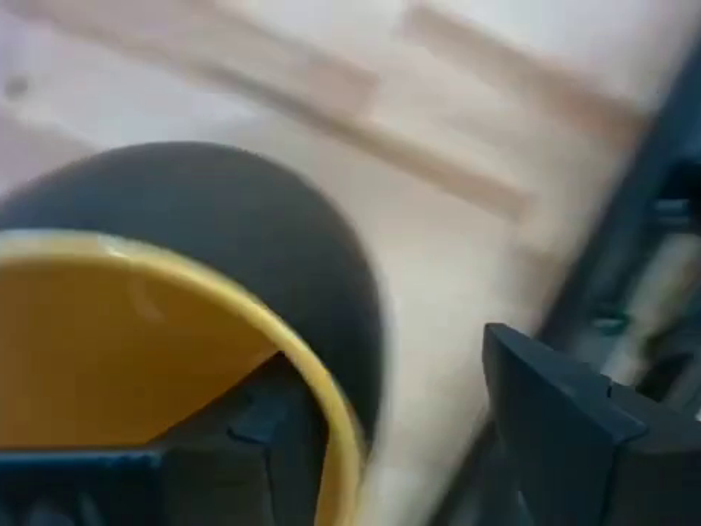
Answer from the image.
Does the camera see pixel 422,455 from a shorter distance than pixel 510,110? Answer: no
Estimate the camera's range to pixel 488,149. Answer: 16.5 cm
Tell me the distance from the viewpoint to pixel 38,151. Answer: 16.6 cm
Give me the depth of pixel 67,38. Answer: 15.5 cm
Estimate the camera's range to pixel 355,157. Answer: 16.6 cm
what is distance between pixel 355,157 and pixel 488,149 Answer: 4.7 cm
Depth reading at pixel 678,311? Answer: 16.8 cm
